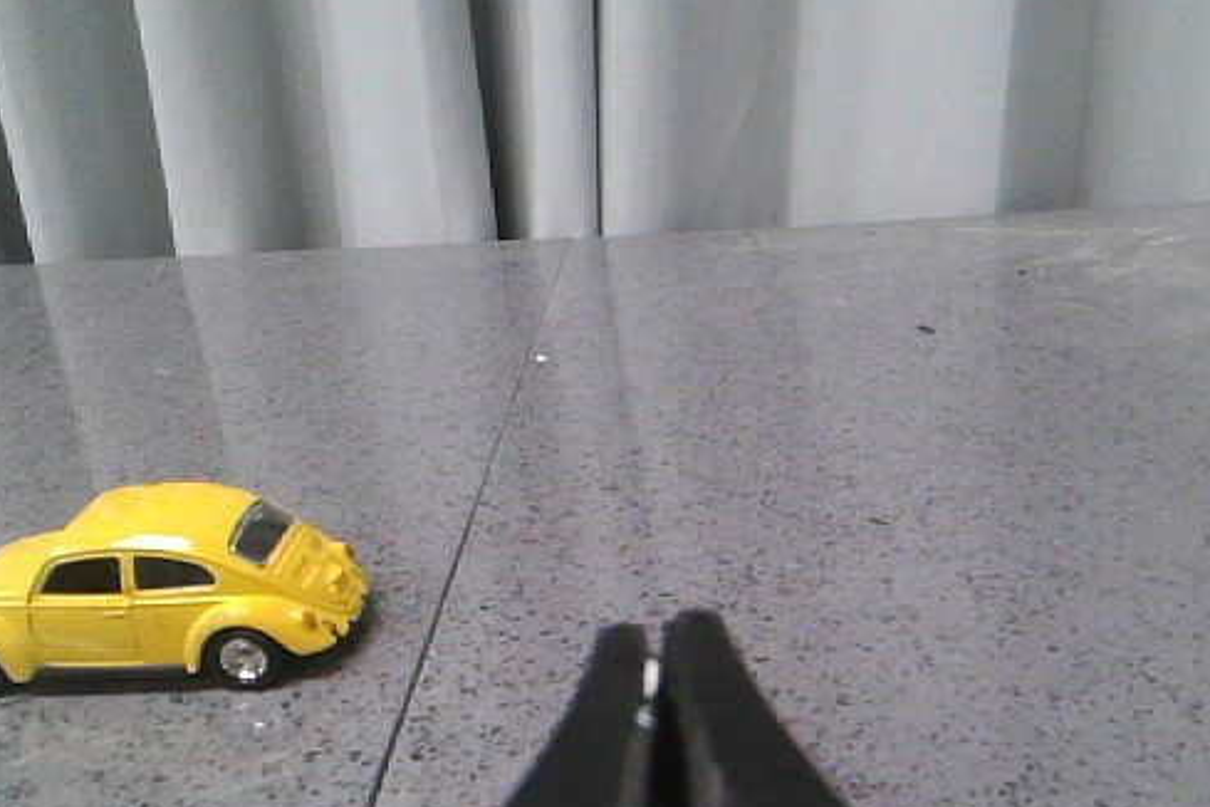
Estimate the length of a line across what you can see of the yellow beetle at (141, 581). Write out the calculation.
Real size ≈ 4.7 cm
Edges: (139, 486), (144, 667)
Size in the image = √((144 − 139)² + (667 − 486)²) = 181 px
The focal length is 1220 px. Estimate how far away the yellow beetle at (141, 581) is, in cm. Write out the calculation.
Depth = focal length × real size / size in the image = 1220 × 4.7 / 181 = 31.7 cm
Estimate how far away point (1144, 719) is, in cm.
26.9
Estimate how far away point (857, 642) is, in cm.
30.2
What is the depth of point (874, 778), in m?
0.26
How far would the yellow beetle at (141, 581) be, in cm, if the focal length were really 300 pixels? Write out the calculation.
Depth = focal length × real size / size in the image = 300 × 4.7 / 181 = 7.8 cm
